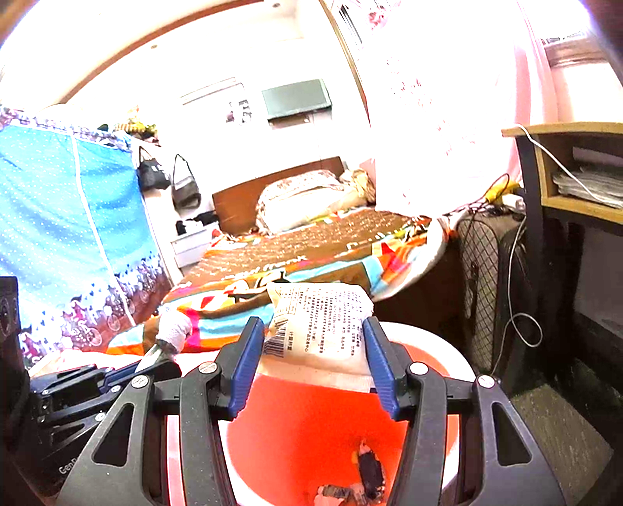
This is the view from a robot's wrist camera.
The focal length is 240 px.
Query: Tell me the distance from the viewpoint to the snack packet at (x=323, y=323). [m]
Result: 0.11 m.
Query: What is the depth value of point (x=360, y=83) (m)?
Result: 1.43 m.
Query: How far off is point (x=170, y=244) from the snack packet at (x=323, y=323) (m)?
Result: 2.32 m.
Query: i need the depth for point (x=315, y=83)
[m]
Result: 2.11 m.
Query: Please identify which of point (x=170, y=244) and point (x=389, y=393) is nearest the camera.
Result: Point (x=389, y=393).
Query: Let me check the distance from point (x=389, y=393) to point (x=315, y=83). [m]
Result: 2.85 m.
